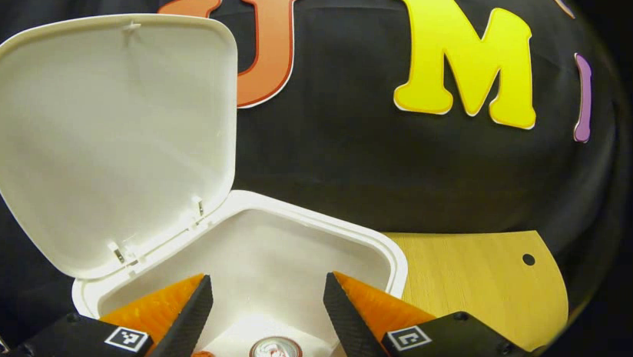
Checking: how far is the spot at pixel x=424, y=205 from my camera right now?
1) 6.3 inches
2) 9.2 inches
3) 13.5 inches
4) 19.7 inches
4

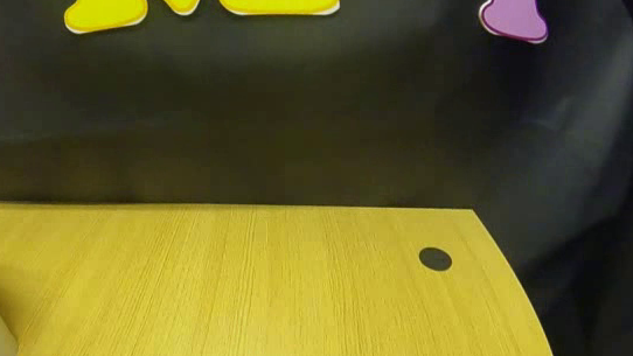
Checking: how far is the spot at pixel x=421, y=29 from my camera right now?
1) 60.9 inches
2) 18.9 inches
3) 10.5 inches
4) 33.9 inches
2

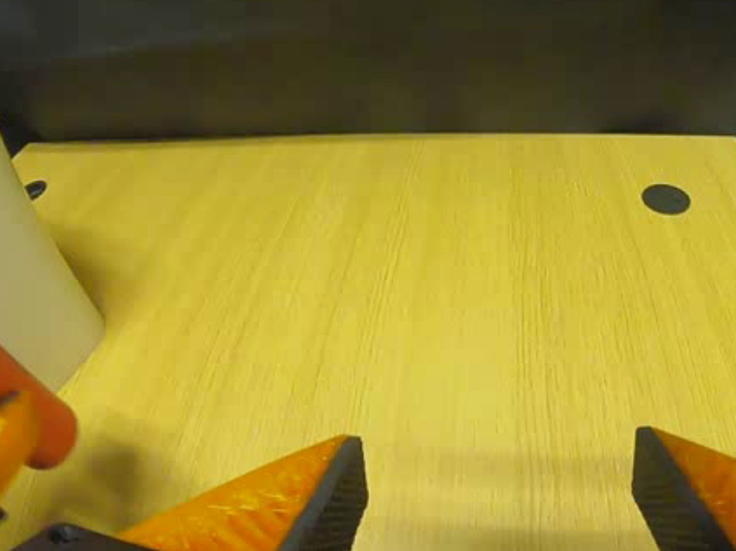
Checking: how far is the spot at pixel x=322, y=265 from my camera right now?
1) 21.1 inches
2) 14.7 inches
1

